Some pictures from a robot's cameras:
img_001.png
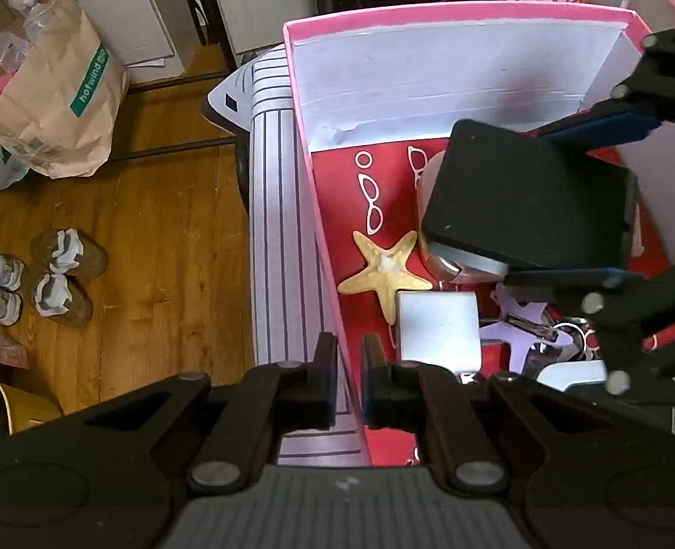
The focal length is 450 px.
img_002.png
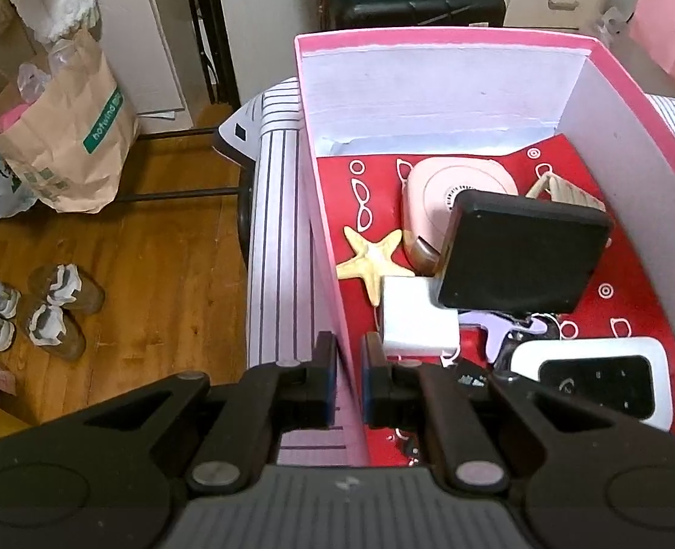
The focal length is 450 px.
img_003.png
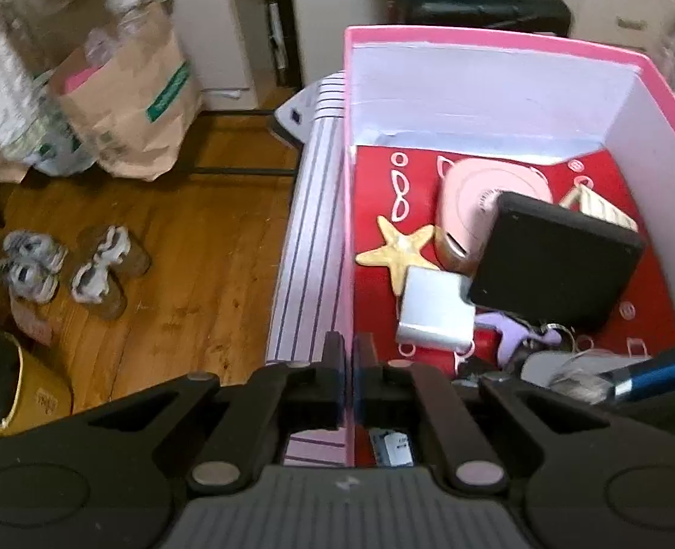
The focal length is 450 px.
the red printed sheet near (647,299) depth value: 229 millimetres
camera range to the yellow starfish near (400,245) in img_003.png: 266 millimetres
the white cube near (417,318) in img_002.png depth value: 232 millimetres
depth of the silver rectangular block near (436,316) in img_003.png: 236 millimetres
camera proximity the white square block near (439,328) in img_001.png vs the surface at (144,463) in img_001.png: The surface at (144,463) in img_001.png
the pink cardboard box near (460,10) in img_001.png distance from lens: 185 millimetres
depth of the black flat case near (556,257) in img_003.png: 208 millimetres
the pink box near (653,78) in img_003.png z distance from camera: 219 millimetres
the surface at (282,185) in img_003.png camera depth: 1136 millimetres
